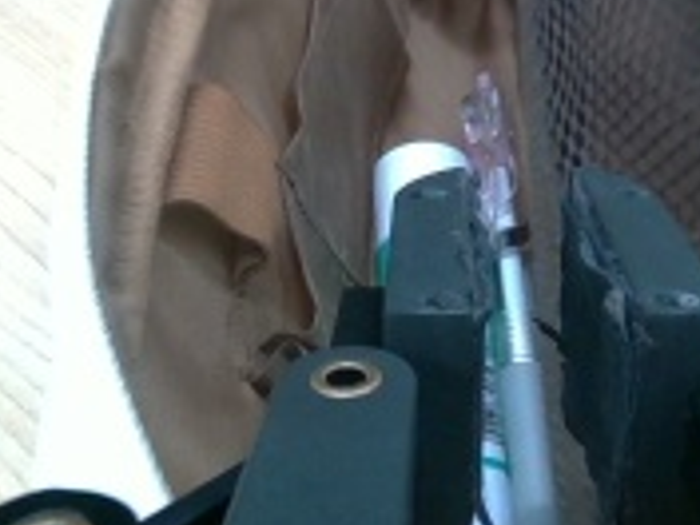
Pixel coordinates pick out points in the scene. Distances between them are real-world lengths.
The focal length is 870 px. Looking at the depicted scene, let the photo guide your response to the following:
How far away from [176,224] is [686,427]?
0.080m

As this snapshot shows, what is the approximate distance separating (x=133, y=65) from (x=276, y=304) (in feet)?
0.146

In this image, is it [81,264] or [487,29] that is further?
[487,29]

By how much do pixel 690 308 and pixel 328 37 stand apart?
0.460ft

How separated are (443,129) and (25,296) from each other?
121mm

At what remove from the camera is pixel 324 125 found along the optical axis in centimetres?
18.6

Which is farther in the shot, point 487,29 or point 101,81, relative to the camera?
point 487,29

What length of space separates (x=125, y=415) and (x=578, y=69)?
4.61 inches

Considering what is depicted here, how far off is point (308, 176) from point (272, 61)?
24 millimetres

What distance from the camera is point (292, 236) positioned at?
153 mm

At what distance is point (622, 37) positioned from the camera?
0.525 feet

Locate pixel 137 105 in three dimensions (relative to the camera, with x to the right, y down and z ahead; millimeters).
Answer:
(-32, -24, 133)

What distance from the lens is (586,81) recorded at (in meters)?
0.168

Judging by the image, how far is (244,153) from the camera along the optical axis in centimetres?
14.4

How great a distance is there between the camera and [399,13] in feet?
0.834

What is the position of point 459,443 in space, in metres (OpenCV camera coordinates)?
(0.010, 0.016, 0.078)

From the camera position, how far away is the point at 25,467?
218mm

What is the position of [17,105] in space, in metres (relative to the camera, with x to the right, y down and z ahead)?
(-0.106, -0.051, 0.288)

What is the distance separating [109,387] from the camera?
0.098 m

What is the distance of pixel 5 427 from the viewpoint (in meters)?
0.225
